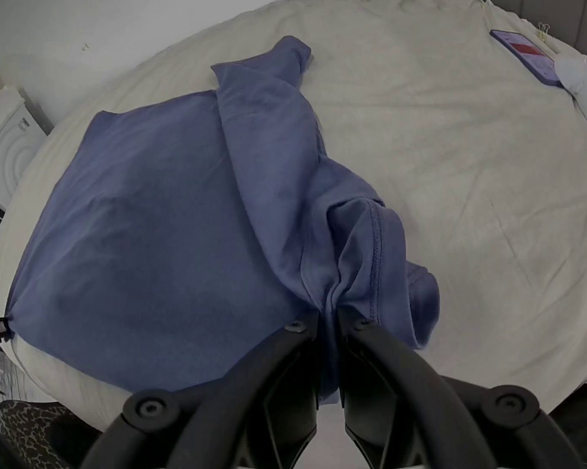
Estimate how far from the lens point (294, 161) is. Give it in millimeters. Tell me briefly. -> That's 154 mm.
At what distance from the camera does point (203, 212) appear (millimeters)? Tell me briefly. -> Maybe 184 mm.
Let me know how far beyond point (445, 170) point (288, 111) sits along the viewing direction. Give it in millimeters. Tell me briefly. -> Point (288, 111) is 39 mm farther back.
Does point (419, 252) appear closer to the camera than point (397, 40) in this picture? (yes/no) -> yes
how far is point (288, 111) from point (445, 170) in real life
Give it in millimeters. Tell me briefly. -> ~132 mm
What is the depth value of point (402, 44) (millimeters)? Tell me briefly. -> I'd estimate 229 mm.
